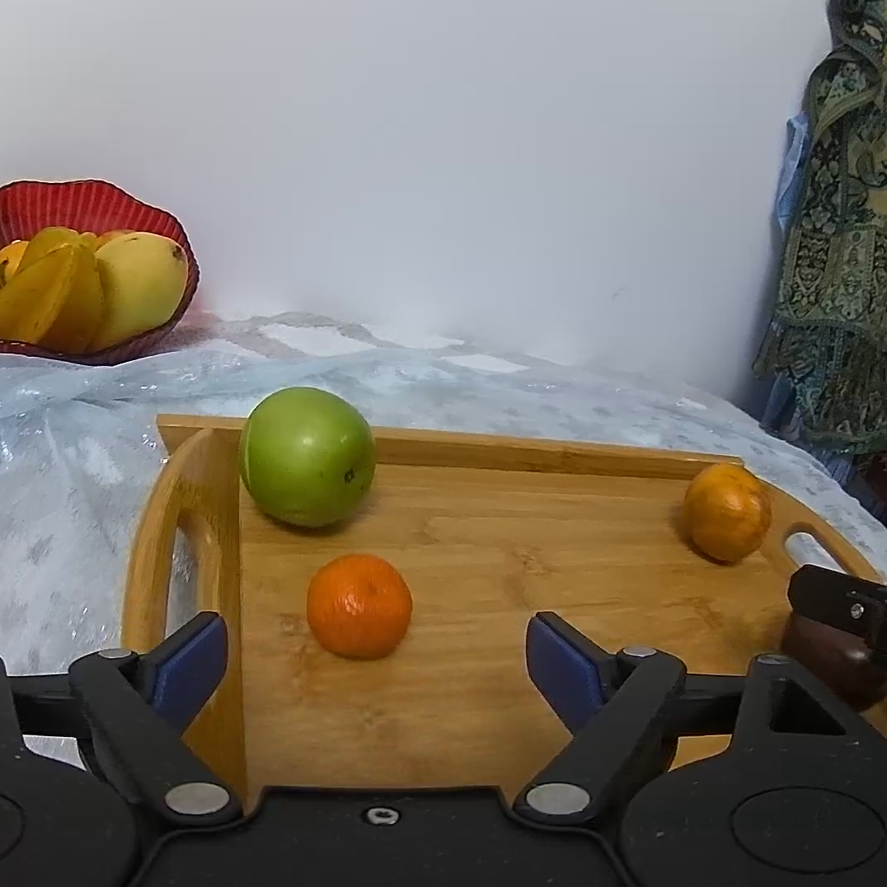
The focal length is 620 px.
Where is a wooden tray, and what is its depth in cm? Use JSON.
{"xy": [492, 720], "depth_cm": 19.9}
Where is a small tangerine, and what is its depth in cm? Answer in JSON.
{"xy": [358, 605], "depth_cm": 20.0}
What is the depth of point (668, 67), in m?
0.524
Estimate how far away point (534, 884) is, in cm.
4.7
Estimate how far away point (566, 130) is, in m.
0.560
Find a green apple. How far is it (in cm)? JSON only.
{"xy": [306, 457], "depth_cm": 24.0}
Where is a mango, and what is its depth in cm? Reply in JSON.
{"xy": [138, 286], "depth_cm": 39.5}
